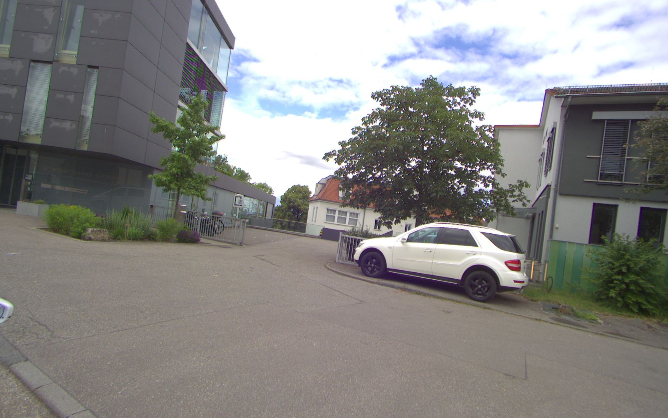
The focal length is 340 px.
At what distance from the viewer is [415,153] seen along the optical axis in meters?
13.1

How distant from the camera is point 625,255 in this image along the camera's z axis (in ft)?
31.9

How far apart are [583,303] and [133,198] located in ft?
60.8

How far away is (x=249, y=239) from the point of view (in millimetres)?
18786

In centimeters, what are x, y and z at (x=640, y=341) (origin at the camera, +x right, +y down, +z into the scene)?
(598, 232, 673)

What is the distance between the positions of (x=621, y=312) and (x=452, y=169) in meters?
6.38

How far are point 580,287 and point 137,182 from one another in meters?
18.9

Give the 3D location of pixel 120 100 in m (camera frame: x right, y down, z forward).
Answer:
(-8.33, -4.39, 13.27)

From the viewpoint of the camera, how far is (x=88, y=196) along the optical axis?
16659mm

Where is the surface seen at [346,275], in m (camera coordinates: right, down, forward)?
(0.32, 1.57, 9.83)

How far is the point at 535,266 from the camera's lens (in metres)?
14.7

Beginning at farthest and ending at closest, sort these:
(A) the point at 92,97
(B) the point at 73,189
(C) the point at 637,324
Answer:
(B) the point at 73,189 → (A) the point at 92,97 → (C) the point at 637,324

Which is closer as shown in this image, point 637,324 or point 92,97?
point 637,324

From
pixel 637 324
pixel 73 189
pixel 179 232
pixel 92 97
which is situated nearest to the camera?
pixel 637 324

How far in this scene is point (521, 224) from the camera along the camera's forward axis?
22.9m

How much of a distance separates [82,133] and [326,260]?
423 inches

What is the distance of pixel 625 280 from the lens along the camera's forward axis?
9383 mm

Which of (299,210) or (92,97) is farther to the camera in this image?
(299,210)

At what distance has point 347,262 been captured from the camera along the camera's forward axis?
515 inches

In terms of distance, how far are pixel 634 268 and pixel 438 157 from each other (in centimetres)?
612

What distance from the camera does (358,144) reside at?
40.4 feet

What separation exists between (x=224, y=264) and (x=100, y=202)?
457 inches

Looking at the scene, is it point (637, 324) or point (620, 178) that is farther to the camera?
point (620, 178)
